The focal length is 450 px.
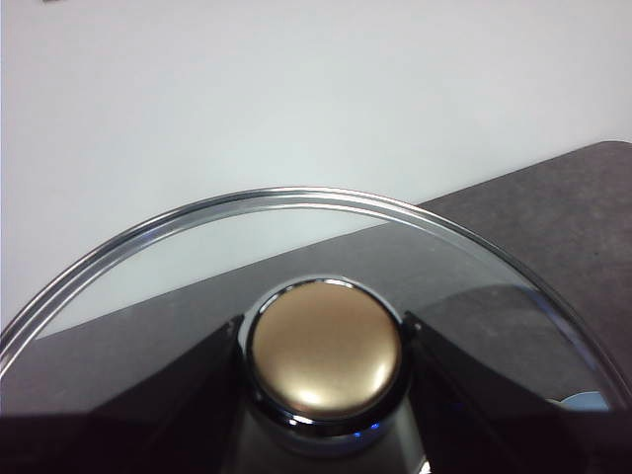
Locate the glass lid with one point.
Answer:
(297, 211)

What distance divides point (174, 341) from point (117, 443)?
2.250 feet

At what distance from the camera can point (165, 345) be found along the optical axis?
0.697 metres

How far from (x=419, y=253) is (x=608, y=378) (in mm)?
604

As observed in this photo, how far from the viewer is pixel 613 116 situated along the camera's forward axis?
102.3cm

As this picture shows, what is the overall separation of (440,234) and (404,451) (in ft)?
0.350

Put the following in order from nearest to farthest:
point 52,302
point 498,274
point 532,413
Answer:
point 532,413
point 52,302
point 498,274

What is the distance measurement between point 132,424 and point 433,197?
2.986 feet

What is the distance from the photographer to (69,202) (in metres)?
0.672

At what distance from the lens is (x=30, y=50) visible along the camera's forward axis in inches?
22.34

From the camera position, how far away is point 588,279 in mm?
703

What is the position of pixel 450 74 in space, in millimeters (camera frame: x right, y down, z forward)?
(230, -295, 813)

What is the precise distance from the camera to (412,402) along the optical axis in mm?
111

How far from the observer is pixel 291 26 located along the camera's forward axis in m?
0.671

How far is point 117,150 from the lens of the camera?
66.3cm

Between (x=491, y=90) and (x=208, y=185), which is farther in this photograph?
(x=491, y=90)

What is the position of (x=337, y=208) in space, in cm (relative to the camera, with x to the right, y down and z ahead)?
(0.8, -1.6, 24.5)

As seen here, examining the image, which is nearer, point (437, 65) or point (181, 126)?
point (181, 126)
